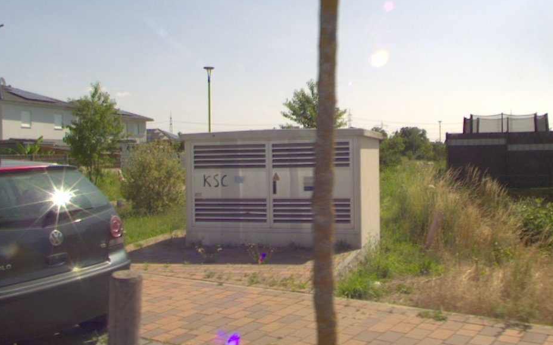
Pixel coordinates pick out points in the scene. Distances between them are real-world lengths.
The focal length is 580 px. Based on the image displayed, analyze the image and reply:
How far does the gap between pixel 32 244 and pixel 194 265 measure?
3875 millimetres

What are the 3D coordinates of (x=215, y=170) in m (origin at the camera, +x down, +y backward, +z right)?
(-0.03, -9.09, -0.93)

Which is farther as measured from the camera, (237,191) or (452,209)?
(452,209)

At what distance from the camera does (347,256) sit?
8.05 m

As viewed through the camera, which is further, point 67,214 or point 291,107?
point 291,107

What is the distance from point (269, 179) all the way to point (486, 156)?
12.9m

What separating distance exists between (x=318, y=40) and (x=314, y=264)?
554 cm

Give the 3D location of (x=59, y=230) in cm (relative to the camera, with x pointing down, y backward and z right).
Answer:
(40, -426, -155)

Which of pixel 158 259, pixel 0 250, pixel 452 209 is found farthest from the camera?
pixel 452 209

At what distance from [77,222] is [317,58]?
2708 mm

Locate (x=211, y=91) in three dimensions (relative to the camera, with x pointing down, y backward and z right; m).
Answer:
(-3.60, -27.03, -2.97)

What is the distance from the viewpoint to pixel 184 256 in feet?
27.8

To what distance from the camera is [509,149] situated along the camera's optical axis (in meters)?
19.3

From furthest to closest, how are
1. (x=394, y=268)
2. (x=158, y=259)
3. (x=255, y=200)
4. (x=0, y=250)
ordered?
(x=255, y=200)
(x=158, y=259)
(x=394, y=268)
(x=0, y=250)

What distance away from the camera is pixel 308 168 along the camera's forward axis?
8.74m

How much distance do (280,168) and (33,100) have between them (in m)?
44.2

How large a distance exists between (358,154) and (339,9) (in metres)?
6.03

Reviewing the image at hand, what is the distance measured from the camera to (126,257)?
15.4 feet

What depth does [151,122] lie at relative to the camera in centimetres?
6851

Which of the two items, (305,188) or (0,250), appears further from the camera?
(305,188)

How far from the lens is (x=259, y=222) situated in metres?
8.96

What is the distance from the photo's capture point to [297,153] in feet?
28.7

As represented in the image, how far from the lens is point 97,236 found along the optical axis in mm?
4526
